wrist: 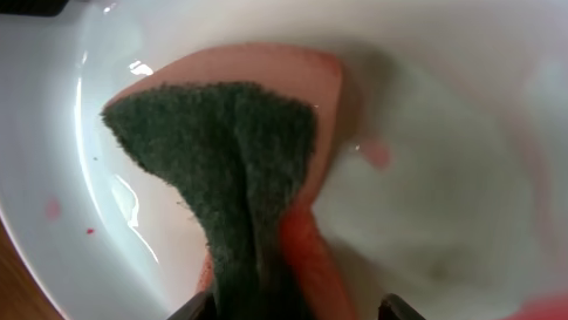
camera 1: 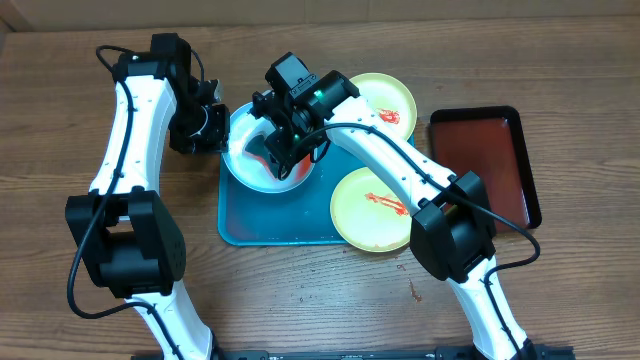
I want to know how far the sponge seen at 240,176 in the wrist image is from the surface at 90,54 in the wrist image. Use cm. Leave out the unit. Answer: 6.0
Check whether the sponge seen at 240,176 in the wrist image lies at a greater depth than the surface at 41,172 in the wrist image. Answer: no
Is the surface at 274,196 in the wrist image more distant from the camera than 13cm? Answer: no
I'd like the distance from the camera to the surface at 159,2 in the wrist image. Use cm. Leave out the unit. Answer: 9.9
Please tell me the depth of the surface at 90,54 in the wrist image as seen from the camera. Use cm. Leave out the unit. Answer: 10.4
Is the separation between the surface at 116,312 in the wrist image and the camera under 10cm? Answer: no
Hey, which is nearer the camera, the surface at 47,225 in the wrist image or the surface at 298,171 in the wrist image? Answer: surface at 298,171 in the wrist image
